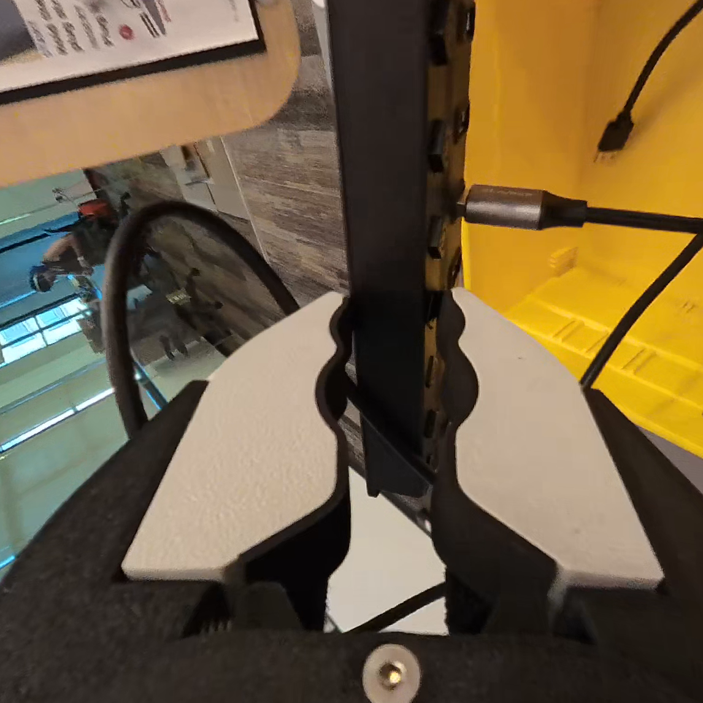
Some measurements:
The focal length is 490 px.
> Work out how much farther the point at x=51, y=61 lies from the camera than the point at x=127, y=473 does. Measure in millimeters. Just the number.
187
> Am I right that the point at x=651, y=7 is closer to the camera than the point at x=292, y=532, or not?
nope
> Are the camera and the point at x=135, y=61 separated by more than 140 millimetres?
yep
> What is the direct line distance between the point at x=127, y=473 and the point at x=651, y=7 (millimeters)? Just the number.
313
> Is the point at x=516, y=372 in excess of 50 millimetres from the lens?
yep
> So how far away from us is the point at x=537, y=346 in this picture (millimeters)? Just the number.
101
